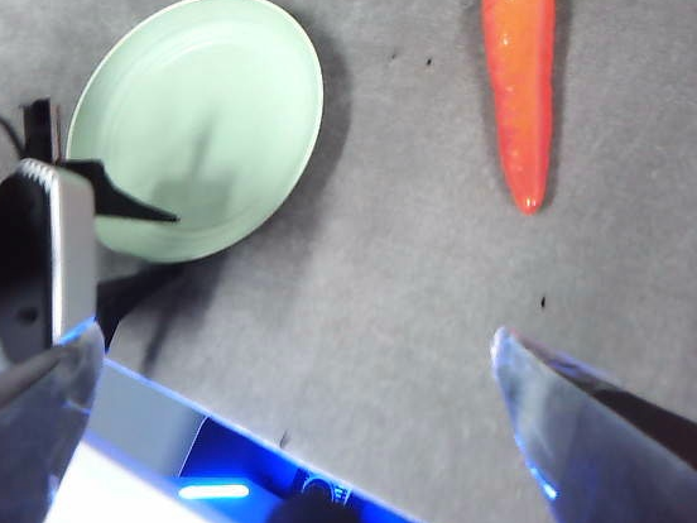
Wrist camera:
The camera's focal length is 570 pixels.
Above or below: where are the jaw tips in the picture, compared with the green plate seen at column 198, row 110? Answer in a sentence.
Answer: The jaw tips appear below the green plate seen at column 198, row 110 in the picture.
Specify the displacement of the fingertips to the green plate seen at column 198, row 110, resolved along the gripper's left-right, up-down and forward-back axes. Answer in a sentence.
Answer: The green plate is 3.0 inches to the left, 0.2 inches up and 12.2 inches forward.
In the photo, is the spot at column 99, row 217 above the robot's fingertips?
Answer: Yes.
